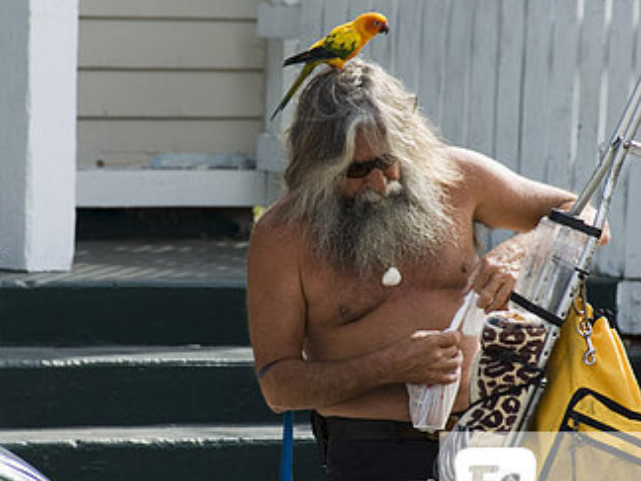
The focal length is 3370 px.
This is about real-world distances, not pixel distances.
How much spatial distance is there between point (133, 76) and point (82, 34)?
0.36m

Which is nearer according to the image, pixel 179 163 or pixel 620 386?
pixel 620 386

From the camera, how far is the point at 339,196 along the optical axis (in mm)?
7913

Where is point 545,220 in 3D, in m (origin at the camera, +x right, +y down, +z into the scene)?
(0.50, -0.04, 7.54)

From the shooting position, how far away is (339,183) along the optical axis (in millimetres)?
7894

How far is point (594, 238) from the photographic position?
7411 millimetres

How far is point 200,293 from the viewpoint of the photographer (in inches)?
491

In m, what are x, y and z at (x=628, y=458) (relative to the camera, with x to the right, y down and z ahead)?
(0.64, 0.46, 7.04)

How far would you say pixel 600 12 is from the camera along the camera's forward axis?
1273 centimetres

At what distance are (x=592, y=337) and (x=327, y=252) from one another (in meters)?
0.88

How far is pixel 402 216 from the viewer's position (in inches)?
313

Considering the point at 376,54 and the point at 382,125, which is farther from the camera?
the point at 376,54

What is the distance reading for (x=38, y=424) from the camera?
11.1m

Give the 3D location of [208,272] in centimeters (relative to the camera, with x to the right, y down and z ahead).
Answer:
(-45, 13, 1346)

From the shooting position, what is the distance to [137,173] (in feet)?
50.4

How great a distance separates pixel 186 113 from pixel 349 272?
780 centimetres

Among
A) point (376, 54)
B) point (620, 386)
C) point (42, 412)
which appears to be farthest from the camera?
point (376, 54)

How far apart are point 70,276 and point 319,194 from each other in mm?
4661

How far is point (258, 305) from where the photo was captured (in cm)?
796

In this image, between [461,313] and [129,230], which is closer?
[461,313]

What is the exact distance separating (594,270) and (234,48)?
3.02 metres

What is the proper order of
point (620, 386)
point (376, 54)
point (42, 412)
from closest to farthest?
point (620, 386)
point (42, 412)
point (376, 54)

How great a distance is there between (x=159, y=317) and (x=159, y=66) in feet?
10.7
